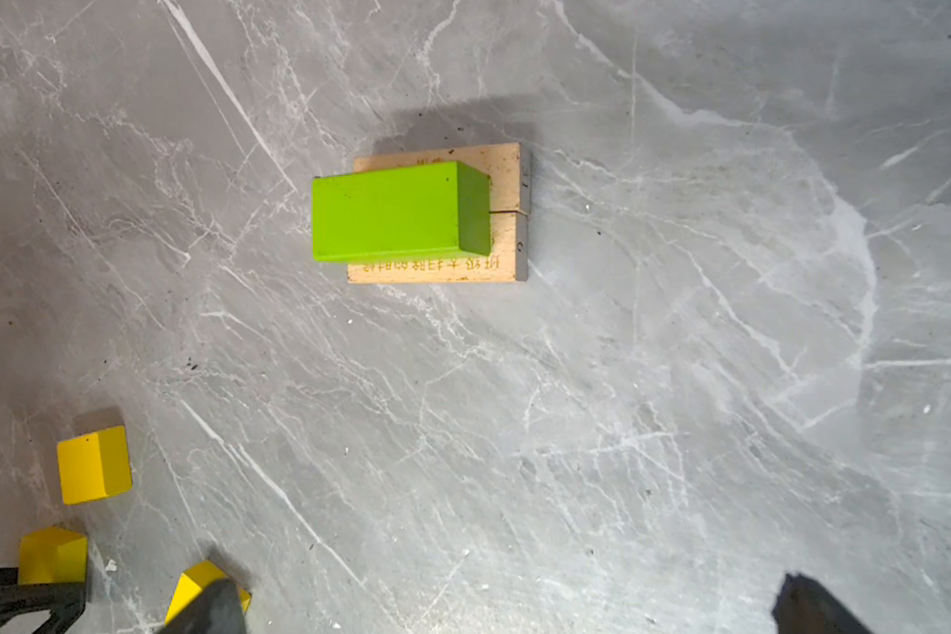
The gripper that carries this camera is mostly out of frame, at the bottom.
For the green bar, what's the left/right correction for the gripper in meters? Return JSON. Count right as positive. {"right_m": -0.032}
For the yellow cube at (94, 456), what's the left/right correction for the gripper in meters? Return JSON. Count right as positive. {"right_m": -0.201}
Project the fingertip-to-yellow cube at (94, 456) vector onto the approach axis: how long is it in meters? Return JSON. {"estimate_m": 0.169}
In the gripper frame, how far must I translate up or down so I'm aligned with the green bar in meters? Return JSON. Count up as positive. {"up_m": 0.005}
